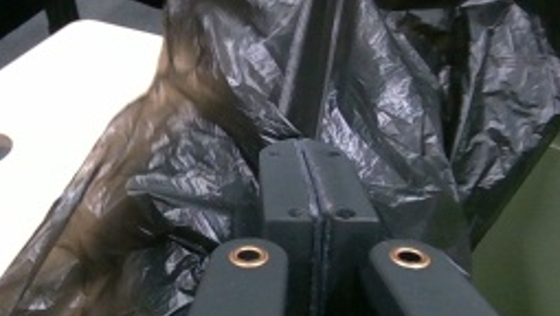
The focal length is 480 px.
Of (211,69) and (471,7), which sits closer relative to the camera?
(211,69)

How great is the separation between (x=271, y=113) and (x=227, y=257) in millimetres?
64

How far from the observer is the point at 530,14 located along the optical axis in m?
0.17

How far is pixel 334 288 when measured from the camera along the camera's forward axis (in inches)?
3.28

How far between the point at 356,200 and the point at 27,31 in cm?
205.3

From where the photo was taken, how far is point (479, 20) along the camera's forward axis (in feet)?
0.56

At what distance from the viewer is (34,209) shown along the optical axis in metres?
0.38

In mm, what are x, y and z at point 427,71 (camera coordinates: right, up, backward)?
(49, 29, -161)

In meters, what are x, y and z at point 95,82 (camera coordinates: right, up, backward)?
(-0.203, 0.083, -0.514)

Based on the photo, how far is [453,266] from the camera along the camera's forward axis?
69mm

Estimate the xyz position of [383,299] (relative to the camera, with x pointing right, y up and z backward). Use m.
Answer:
(0.014, -0.020, -0.067)

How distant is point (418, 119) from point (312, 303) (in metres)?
0.07

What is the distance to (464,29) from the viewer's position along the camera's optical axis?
16.8 centimetres

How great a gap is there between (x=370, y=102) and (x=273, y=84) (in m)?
0.03

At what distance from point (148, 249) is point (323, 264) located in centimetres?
4.7

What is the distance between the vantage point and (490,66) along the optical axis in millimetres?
165

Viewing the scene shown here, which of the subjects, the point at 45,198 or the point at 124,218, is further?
the point at 45,198

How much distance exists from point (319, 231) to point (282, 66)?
68 mm

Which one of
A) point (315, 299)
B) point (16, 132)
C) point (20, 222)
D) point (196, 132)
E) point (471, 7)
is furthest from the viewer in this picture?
point (16, 132)

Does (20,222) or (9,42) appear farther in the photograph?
(9,42)

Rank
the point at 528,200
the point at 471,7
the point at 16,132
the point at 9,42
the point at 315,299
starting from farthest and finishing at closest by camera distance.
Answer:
1. the point at 9,42
2. the point at 16,132
3. the point at 528,200
4. the point at 471,7
5. the point at 315,299

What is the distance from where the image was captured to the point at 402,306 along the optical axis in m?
0.06

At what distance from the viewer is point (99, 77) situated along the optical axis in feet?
1.70
